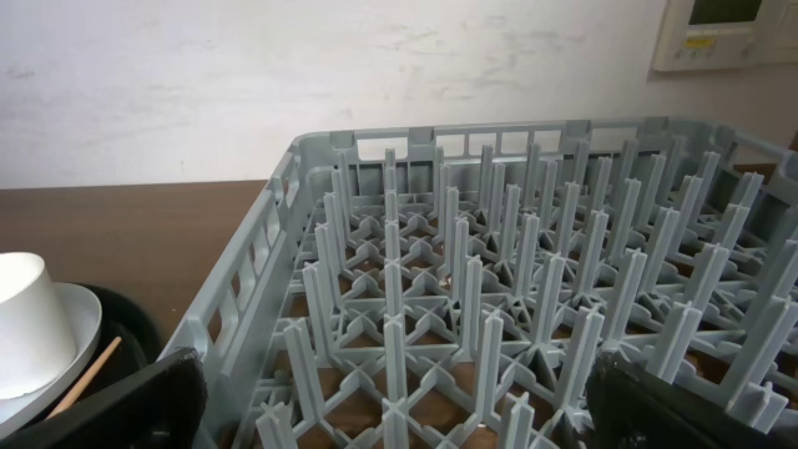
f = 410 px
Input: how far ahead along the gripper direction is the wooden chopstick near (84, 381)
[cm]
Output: 12.6cm.
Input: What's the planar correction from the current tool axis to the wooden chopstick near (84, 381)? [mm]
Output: Left by 208mm, down by 135mm.
